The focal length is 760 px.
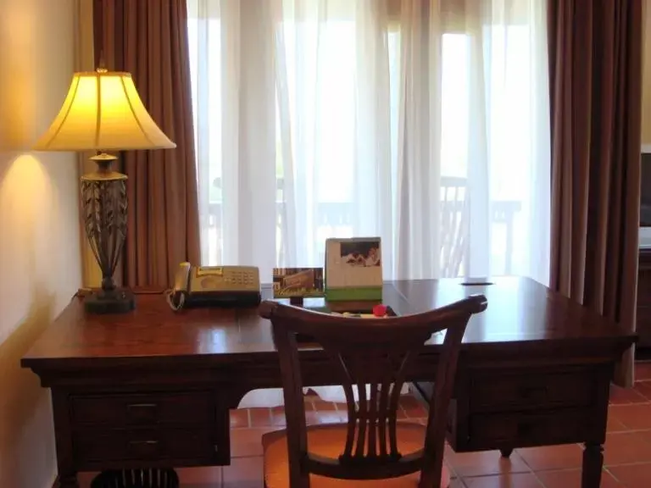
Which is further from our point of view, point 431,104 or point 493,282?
point 431,104

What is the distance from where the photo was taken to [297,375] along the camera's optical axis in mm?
1636

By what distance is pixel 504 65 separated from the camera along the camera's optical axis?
3344mm

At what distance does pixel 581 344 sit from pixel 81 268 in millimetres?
2003

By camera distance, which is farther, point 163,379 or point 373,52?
point 373,52

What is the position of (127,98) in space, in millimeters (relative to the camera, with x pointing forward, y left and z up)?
(2215, 577, 424)

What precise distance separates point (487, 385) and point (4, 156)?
145 cm

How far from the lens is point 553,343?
6.54 ft

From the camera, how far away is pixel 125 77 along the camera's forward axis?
2.24m

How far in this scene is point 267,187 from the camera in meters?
3.26

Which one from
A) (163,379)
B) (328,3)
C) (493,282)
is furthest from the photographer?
(328,3)

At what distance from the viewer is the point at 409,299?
2.42 metres

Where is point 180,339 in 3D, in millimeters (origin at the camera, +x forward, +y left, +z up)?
(2012, 383, -253)

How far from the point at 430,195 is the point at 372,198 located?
0.85 ft

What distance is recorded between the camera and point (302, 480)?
1.72m

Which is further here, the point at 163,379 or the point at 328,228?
the point at 328,228

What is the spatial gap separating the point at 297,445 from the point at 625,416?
84.2 inches

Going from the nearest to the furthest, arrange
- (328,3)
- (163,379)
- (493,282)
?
(163,379) → (493,282) → (328,3)

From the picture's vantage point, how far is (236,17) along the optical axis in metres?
3.12

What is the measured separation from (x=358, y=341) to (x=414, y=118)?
1.94 metres

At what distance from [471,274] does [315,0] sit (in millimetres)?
1392

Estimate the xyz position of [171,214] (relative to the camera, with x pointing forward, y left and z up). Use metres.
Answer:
(3.12, 0.63, 0.12)

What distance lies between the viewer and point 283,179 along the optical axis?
3.26m
